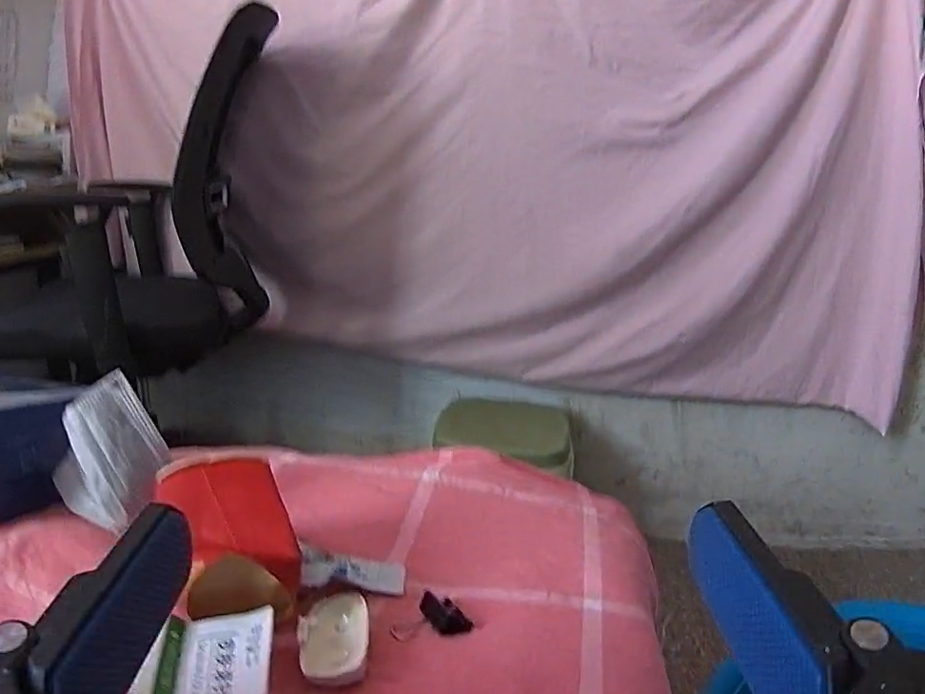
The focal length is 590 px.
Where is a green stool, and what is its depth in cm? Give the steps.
Position in the image: (506, 434)
Endpoints: (439, 413), (573, 445)
Span in the image = √((573 - 439)² + (445 - 413)²) = 138 px
Real span ≈ 24.2 cm
Depth = focal length · real span / span in the image = 590 · 24.2 / 138 = 103.5 cm
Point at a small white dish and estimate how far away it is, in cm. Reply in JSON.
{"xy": [333, 640], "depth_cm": 21.5}
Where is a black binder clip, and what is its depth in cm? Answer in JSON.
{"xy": [443, 611], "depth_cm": 24.2}
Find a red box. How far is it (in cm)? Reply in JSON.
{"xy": [235, 510], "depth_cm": 24.7}
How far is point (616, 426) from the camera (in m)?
1.10
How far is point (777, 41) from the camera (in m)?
0.80
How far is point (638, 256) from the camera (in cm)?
95.6
